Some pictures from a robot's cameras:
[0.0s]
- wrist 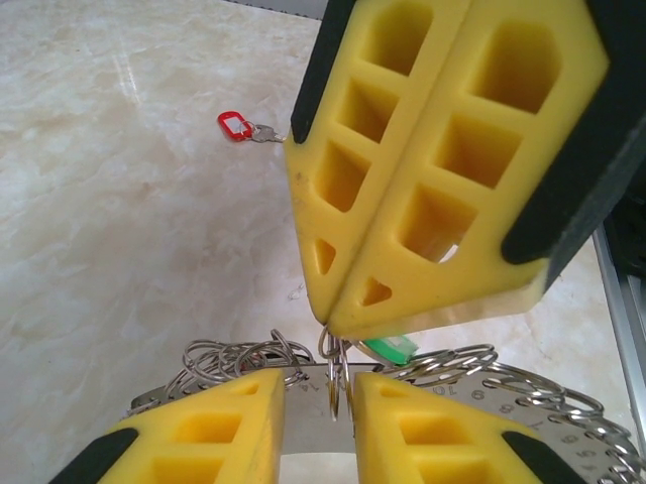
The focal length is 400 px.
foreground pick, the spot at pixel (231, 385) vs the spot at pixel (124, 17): the spot at pixel (231, 385)
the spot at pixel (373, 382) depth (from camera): 8.4 centimeters
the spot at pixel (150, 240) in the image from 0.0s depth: 28.5 centimeters
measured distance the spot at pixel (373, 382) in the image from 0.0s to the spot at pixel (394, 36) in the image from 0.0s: 6.7 centimeters
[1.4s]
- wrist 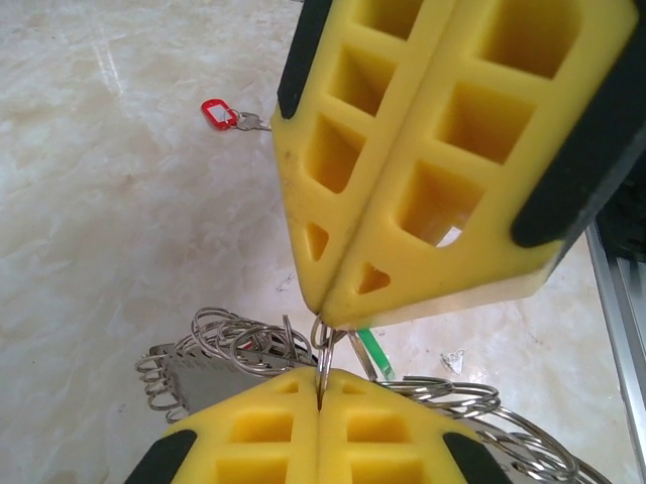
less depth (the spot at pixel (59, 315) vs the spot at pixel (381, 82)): the spot at pixel (381, 82)
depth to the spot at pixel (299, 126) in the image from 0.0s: 7.7 centimeters
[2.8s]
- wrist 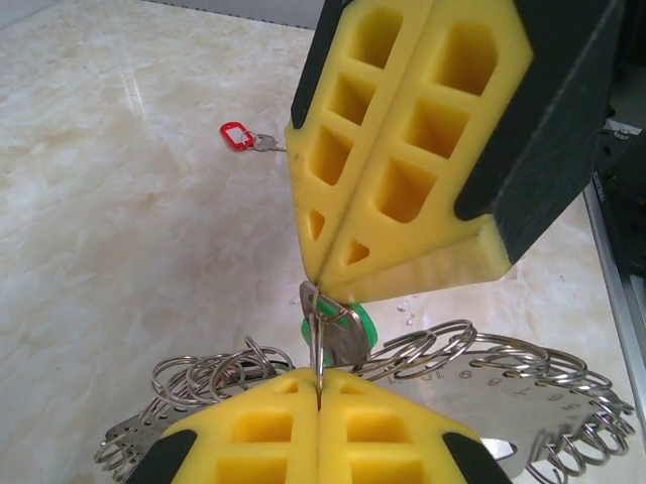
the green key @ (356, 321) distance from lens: 10.0 centimeters
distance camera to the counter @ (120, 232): 29.9 centimeters
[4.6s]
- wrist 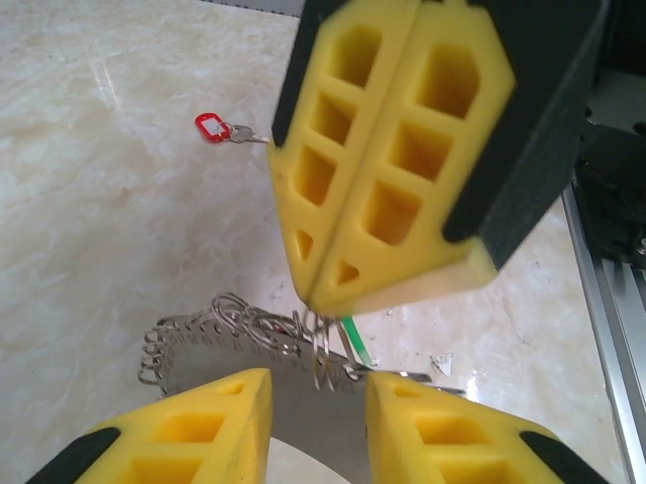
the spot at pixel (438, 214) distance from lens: 6.5 centimeters
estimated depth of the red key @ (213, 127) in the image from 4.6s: 37.5 centimeters
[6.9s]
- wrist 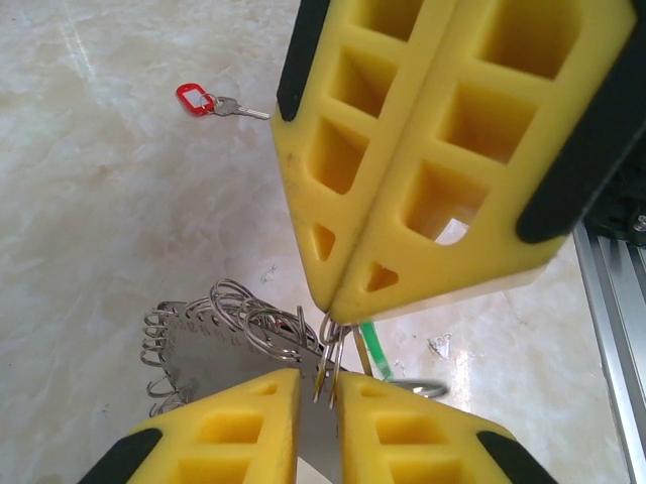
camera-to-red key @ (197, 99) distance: 35.1 centimeters
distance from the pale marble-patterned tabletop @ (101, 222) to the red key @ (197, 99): 14.6 centimeters
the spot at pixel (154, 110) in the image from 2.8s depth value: 40.9 centimeters
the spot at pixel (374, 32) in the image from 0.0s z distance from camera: 6.7 centimeters
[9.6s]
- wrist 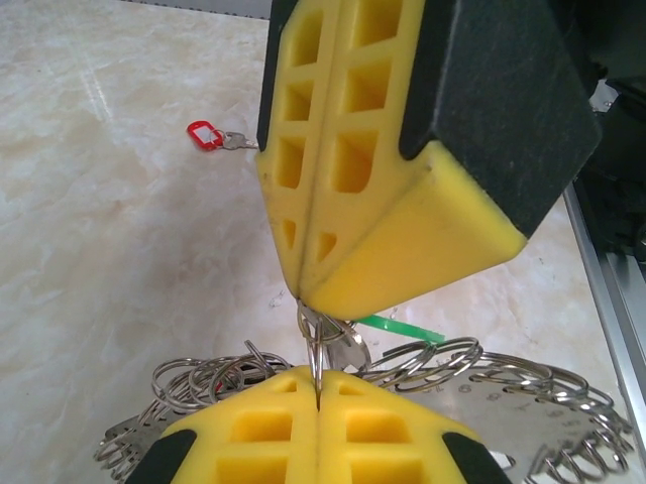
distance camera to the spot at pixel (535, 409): 12.0 centimeters
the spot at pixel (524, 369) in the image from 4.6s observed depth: 24.8 centimeters
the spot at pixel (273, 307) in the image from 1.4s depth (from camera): 25.2 centimeters
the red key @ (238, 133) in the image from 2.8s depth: 38.6 centimeters
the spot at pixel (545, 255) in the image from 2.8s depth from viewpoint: 30.9 centimeters
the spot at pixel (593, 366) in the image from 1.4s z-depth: 24.5 centimeters
